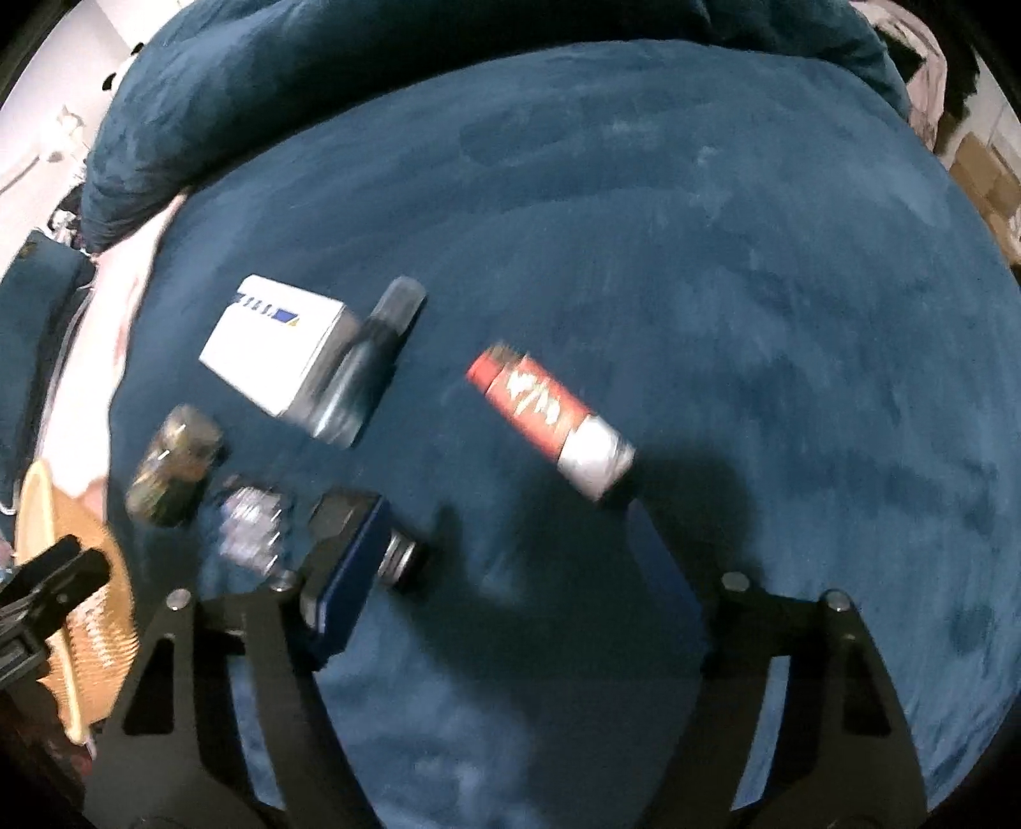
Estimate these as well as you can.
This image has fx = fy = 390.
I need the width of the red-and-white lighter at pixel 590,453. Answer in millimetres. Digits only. 26
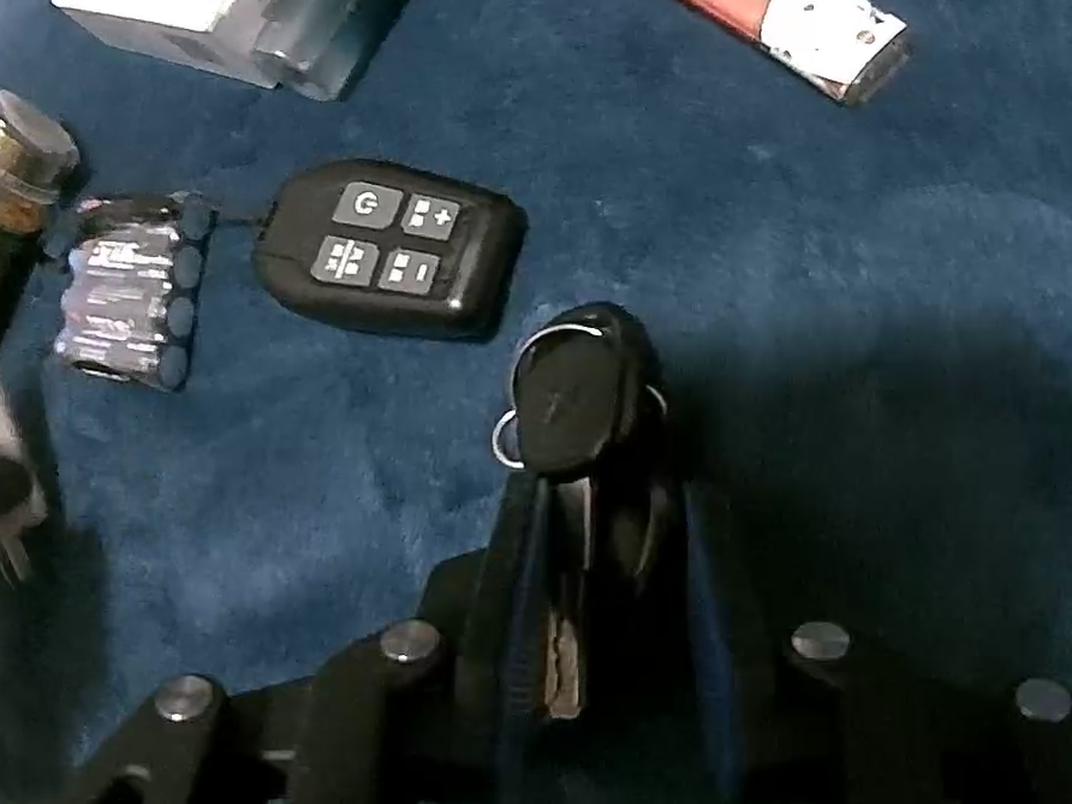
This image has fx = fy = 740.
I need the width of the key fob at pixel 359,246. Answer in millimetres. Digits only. 34
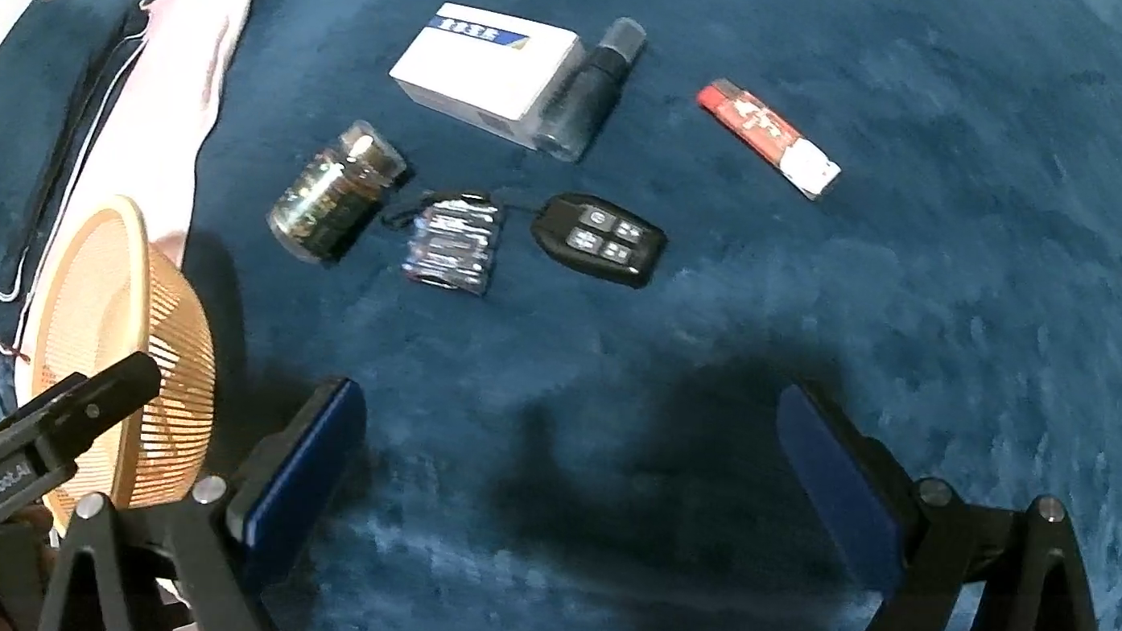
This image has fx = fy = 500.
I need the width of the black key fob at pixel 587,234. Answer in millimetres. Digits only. 36
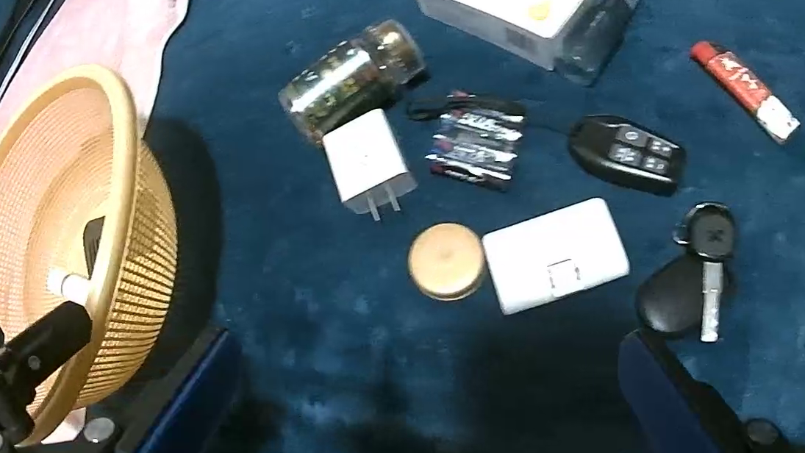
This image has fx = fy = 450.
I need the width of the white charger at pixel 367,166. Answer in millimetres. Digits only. 41
